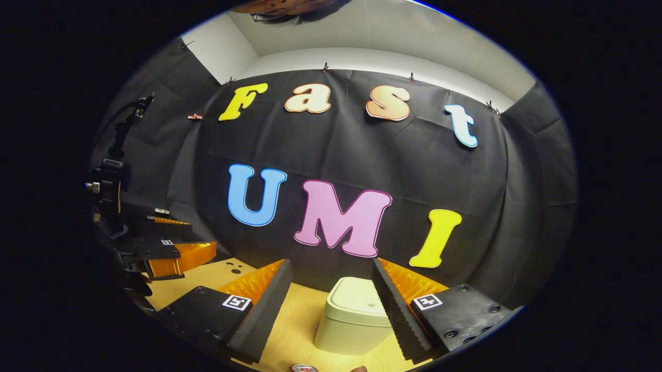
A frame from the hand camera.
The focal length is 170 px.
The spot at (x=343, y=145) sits 0.63 metres from the camera.
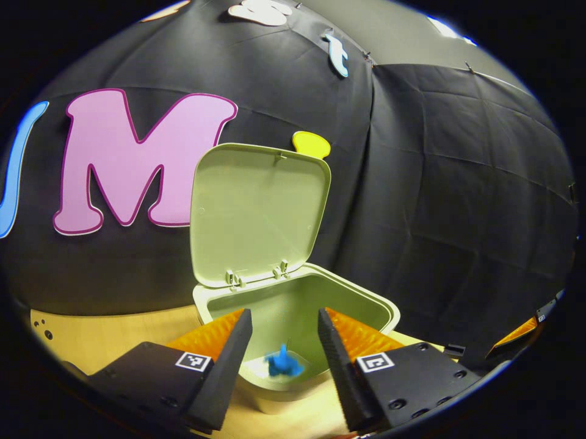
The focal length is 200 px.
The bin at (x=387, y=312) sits 0.19 metres from the camera.
